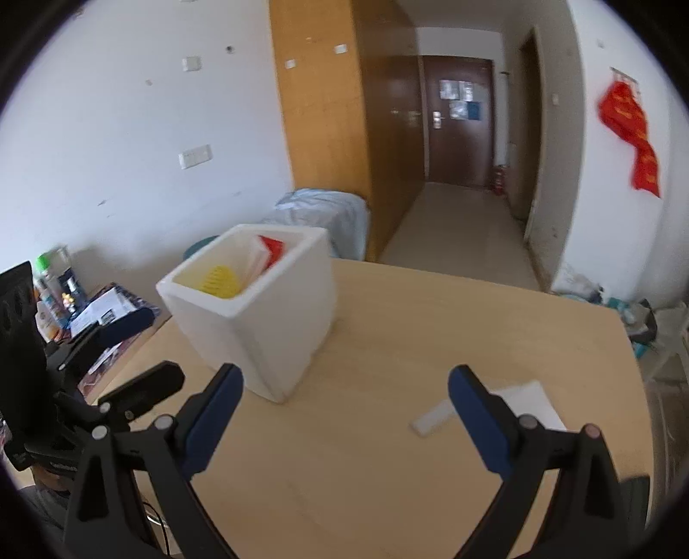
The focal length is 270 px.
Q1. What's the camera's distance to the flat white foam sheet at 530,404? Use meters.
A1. 0.25 meters

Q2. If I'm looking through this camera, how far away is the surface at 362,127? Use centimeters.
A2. 136 centimeters

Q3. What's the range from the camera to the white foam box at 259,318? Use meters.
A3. 0.24 meters

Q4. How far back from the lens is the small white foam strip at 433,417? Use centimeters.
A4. 27 centimeters

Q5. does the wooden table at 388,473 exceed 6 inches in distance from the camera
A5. yes

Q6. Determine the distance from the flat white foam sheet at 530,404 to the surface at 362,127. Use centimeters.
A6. 159 centimeters

